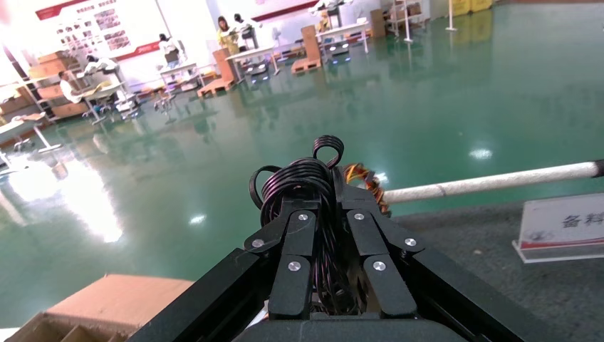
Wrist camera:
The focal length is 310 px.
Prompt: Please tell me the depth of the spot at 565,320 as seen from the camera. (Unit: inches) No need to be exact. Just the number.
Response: 17

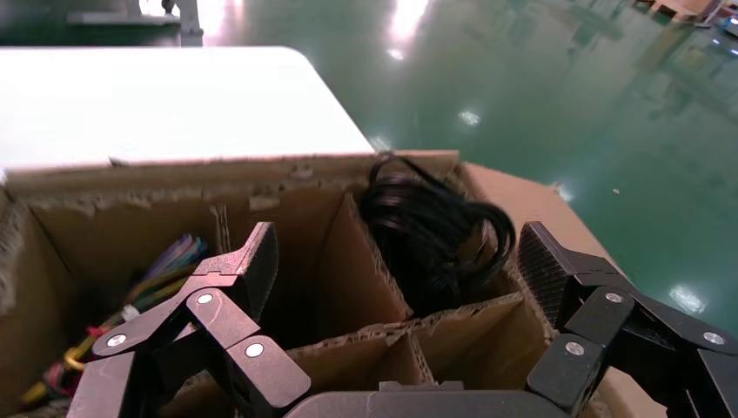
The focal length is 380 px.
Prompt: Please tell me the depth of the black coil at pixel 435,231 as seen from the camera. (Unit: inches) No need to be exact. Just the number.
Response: 8

